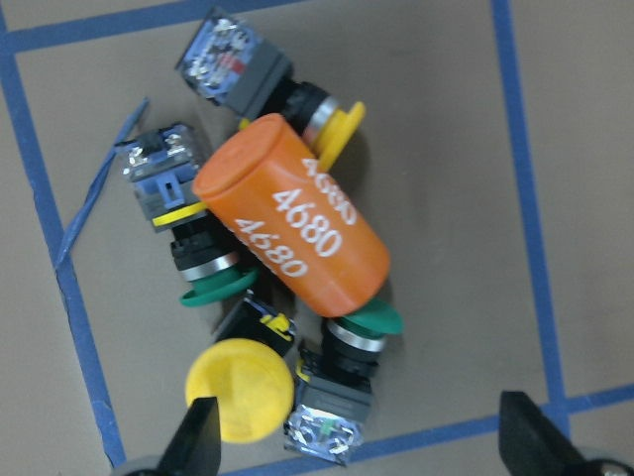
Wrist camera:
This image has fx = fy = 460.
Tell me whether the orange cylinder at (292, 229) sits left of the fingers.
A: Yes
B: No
A: Yes
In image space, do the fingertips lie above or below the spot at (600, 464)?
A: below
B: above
B: above
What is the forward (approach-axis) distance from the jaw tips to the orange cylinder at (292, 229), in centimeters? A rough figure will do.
2 centimetres
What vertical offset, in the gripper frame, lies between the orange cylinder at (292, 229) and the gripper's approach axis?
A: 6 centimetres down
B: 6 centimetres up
B: 6 centimetres up
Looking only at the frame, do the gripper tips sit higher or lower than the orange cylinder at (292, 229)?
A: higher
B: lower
B: lower
